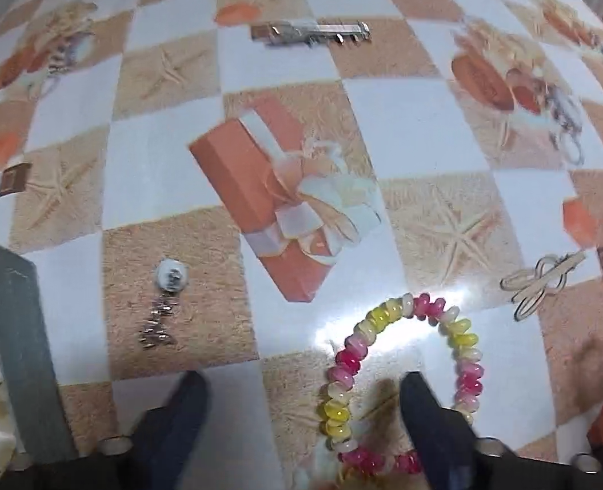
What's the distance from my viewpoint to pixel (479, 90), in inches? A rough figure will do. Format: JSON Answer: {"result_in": 7}
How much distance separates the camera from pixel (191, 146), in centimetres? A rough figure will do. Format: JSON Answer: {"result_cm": 16}
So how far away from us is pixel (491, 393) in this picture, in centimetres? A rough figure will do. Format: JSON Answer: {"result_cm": 12}
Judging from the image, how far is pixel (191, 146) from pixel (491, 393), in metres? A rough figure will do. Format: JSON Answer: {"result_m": 0.18}
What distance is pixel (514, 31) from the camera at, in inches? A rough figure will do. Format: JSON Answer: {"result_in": 9}
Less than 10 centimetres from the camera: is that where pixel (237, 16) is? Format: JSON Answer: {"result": false}
